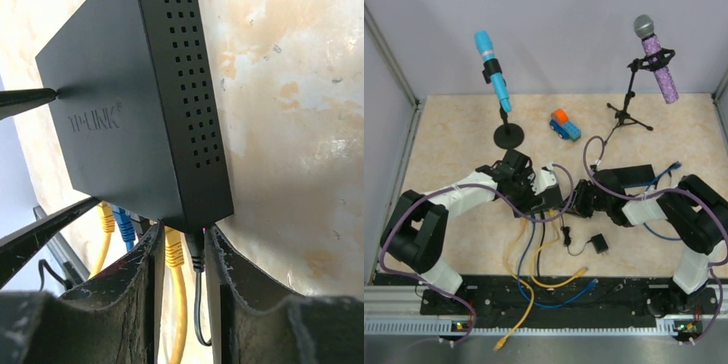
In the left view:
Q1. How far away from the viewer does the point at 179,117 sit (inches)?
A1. Maybe 4.8 in.

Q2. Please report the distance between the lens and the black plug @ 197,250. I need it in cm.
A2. The camera is 14.0 cm from the black plug @ 197,250.

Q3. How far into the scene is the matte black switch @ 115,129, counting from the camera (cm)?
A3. I'd estimate 15.7 cm.

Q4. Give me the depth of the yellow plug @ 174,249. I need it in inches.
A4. Its depth is about 6.7 in.

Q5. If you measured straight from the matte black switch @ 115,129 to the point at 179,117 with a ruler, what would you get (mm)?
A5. Straight line: 46 mm.

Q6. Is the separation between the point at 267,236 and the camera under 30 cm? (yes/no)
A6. Yes.

